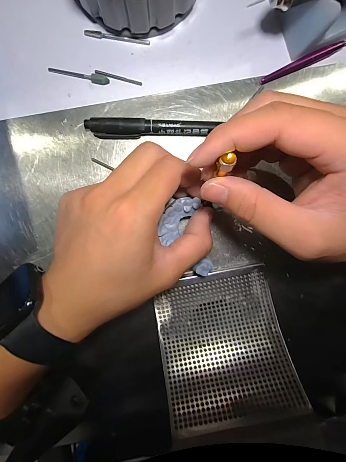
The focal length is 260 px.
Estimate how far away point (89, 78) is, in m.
0.199
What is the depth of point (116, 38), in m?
0.197
